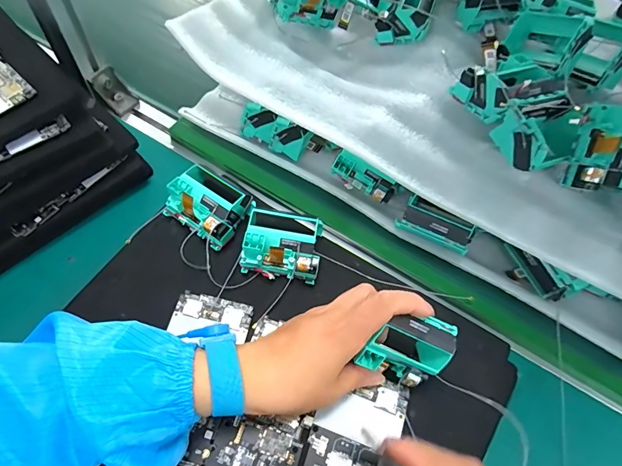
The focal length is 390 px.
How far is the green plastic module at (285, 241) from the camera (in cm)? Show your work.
Endpoints: (241, 245), (319, 257)
Actual span ≈ 7.2 cm
Apparent span = √((319 − 241)² + (257 − 245)²) = 79 px
Depth = focal length × actual span / apparent span = 390 × 7.2 / 79 = 35.5 cm
